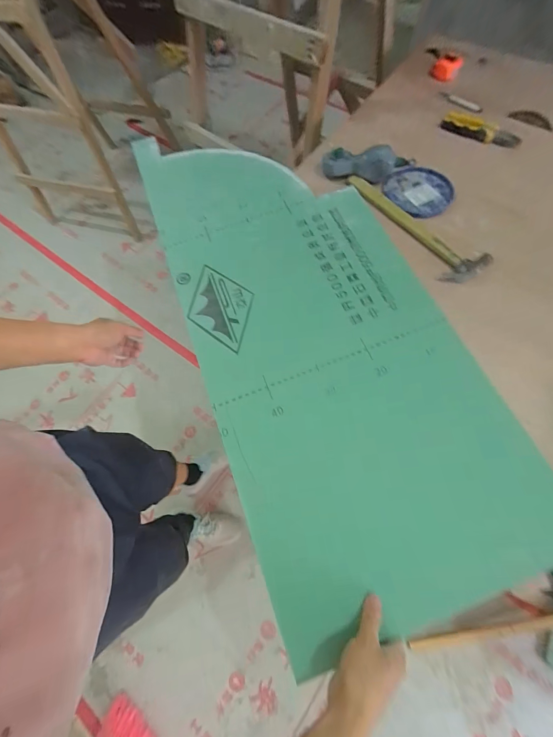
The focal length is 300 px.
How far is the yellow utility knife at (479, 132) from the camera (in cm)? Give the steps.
Opposite edges: (443, 118), (521, 143)
Real span across the view ≈ 22.2 cm
Apparent span = √((521 − 443)² + (143 − 118)²) = 82 px
Distance from the camera = focal length × real span / apparent span = 300 × 22.2 / 82 = 81.2 cm
